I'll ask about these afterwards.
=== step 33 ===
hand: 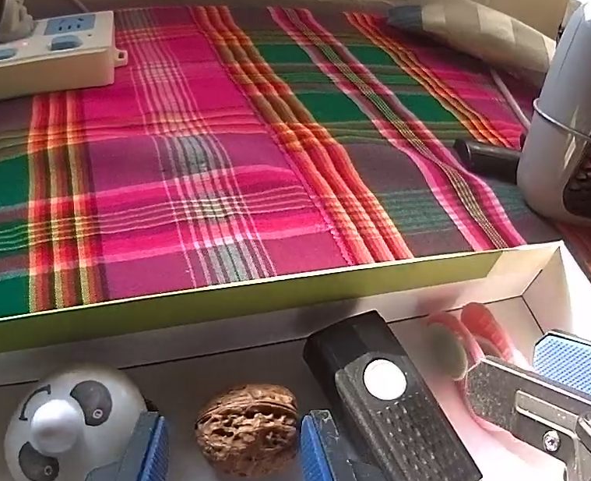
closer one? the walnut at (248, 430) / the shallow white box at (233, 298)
walnut

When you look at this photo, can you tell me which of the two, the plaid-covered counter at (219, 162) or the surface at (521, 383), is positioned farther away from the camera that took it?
plaid-covered counter at (219, 162)

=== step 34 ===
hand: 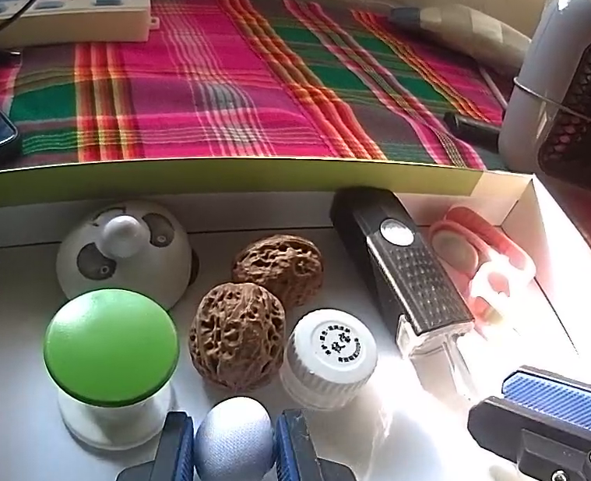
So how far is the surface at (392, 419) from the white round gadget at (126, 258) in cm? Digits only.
9.8

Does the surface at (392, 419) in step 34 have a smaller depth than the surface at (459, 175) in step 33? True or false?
True

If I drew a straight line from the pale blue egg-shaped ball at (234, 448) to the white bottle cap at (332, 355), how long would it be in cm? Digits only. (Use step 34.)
4.4

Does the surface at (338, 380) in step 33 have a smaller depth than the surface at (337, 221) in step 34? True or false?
True

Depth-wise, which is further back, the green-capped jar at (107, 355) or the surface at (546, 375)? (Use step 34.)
surface at (546, 375)

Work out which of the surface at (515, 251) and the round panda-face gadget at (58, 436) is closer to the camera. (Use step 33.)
round panda-face gadget at (58, 436)

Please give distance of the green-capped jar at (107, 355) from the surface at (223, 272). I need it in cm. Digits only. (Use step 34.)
7.1

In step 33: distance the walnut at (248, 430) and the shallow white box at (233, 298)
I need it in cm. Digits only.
3.8

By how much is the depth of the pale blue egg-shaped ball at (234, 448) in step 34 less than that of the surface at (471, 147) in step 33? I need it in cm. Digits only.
17.5

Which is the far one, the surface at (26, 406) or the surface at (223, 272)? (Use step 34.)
surface at (223, 272)

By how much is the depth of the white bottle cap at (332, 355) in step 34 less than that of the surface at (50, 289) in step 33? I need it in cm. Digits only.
2.5

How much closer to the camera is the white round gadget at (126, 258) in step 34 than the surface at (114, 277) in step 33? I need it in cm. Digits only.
3.0

